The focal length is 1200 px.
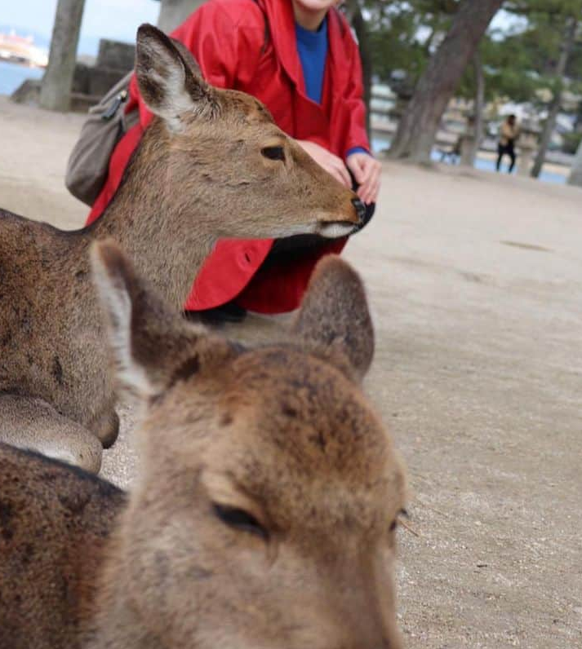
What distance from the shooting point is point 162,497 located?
6.00 ft

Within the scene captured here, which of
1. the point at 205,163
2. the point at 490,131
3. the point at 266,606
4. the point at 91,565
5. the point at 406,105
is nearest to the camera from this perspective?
the point at 266,606

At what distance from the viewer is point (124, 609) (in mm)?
1870

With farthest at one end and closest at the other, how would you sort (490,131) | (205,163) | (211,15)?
(490,131) → (211,15) → (205,163)

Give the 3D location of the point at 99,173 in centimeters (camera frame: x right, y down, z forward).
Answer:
(-75, -60, 470)

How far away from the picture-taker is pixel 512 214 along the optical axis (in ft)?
52.5

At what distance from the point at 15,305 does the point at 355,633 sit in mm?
2120

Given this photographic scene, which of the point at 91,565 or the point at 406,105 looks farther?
the point at 406,105

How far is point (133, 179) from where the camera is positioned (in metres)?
4.03

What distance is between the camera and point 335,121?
533cm

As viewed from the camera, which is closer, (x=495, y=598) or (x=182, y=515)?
(x=182, y=515)

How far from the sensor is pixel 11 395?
3.36m

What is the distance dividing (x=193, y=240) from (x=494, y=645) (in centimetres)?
169

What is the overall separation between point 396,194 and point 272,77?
10.6 m

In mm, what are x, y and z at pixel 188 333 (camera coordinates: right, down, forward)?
(-172, 16, 1998)

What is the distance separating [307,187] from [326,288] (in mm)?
1937

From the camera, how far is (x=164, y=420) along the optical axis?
1908 mm

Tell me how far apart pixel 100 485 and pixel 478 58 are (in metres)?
30.8

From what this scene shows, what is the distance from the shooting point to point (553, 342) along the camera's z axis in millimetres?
7308

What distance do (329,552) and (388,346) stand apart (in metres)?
4.64

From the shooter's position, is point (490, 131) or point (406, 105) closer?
point (406, 105)

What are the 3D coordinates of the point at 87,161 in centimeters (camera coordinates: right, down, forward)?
(-80, -64, 468)

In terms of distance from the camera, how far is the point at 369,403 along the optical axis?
75.9 inches
